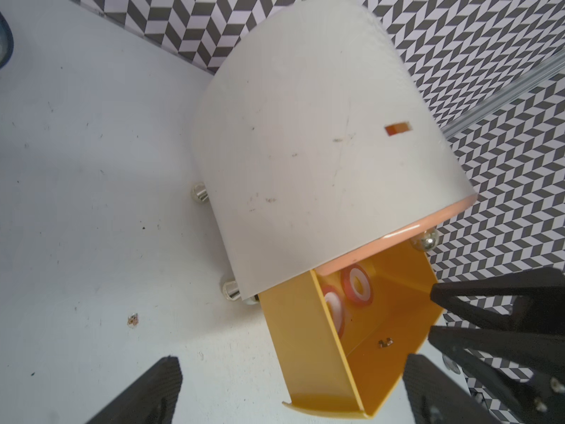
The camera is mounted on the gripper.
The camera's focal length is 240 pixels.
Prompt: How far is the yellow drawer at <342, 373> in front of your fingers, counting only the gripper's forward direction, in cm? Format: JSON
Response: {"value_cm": 3.5}

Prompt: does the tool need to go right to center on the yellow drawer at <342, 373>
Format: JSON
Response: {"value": true}

